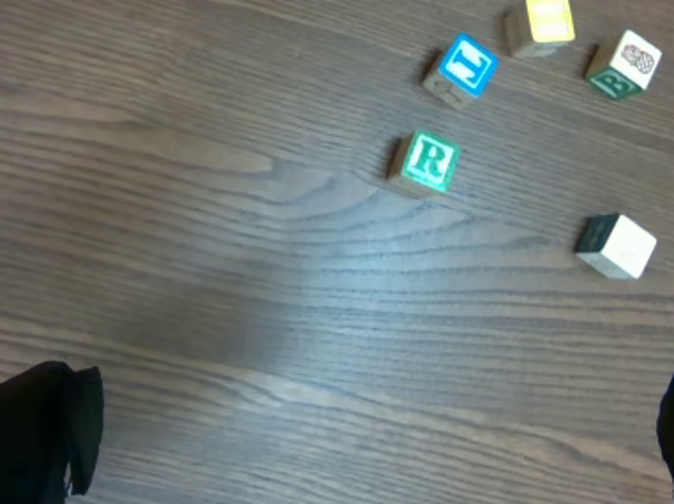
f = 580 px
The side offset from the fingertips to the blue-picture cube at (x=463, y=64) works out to 2.5 inches right.
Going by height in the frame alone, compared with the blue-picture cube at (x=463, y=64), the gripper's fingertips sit lower.
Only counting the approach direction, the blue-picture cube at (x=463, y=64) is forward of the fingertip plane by 10.8 inches.
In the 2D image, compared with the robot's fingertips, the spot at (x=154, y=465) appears lower.
